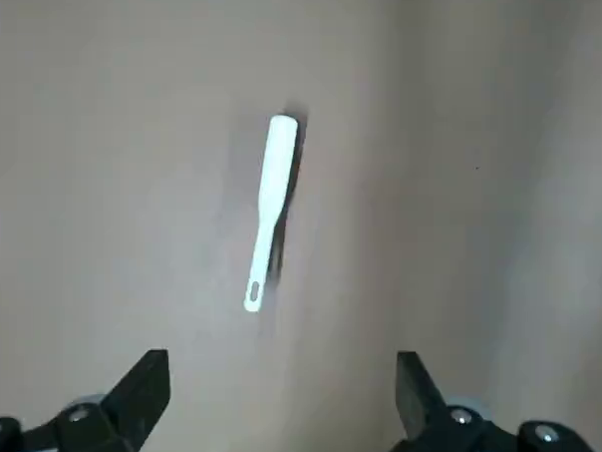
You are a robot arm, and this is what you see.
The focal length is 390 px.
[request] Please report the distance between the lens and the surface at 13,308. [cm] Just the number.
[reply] 61.8
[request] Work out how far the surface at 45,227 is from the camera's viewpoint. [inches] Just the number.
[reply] 23.7
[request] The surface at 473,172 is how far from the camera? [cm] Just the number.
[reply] 58.6
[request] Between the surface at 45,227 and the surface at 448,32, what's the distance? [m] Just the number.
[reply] 0.678
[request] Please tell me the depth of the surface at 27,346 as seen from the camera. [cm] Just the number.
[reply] 62.5
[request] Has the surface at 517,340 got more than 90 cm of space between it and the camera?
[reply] no
